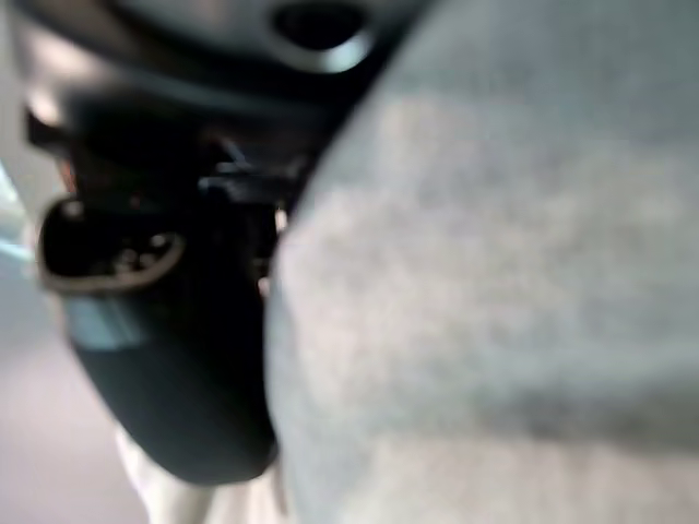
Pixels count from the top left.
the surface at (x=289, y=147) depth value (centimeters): 6
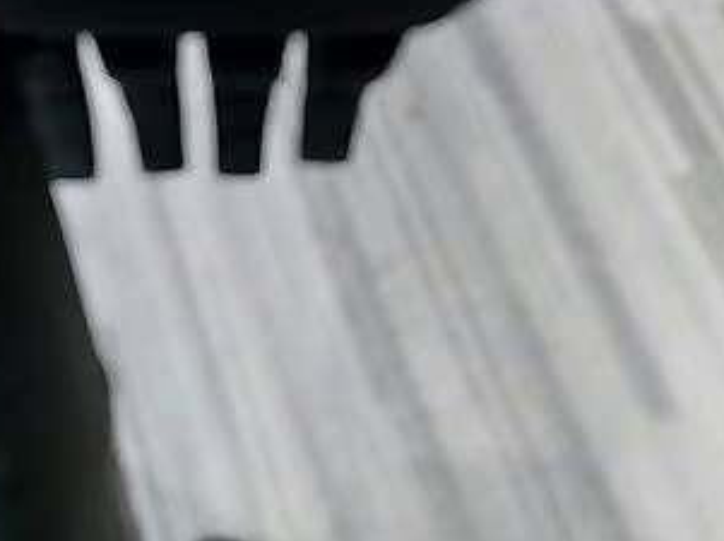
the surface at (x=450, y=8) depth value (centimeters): 7
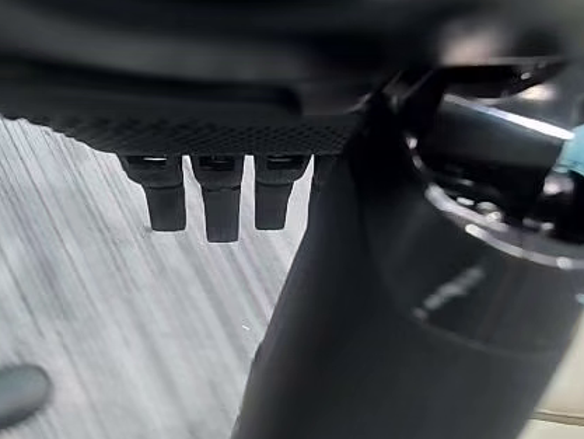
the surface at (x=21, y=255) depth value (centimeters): 51
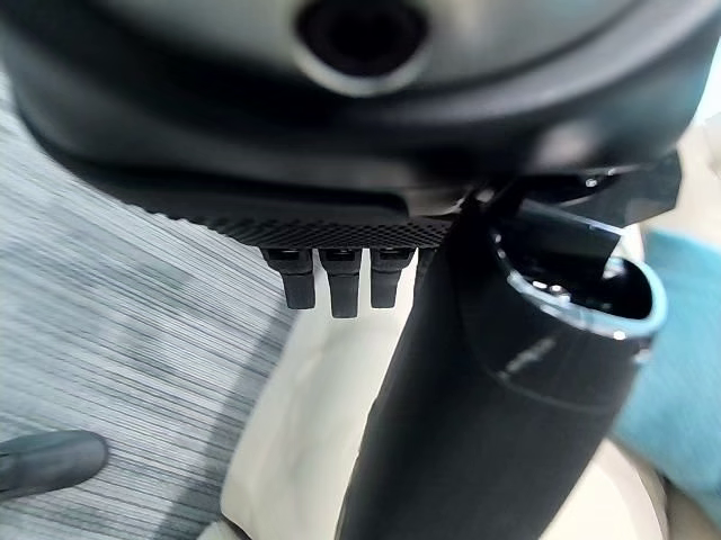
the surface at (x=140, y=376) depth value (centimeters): 49
